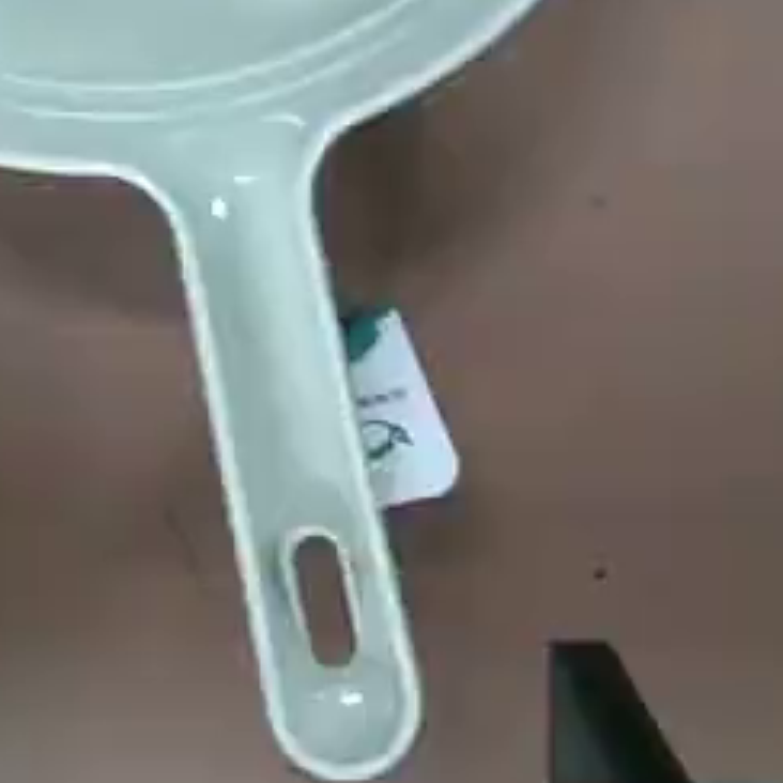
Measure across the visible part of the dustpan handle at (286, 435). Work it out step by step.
True span ≈ 13.2 cm
Opposite edges: (231, 134), (350, 777)
Span in pixels = √((350 - 231)² + (777 - 134)²) = 654 px
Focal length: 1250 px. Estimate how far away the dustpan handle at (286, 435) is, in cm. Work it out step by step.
Distance = focal length · true span / span in pixels = 1250 · 13.2 / 654 = 25.2 cm
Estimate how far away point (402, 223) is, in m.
0.325
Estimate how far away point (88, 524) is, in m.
0.335
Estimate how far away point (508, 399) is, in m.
0.332
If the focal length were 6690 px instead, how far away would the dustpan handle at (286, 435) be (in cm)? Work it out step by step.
Distance = focal length · true span / span in pixels = 6690 · 13.2 / 654 = 135.0 cm
